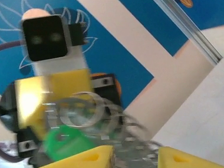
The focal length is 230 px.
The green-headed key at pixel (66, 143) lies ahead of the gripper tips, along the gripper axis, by 2.7 cm.
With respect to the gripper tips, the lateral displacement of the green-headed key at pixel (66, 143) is 3.8 cm left.
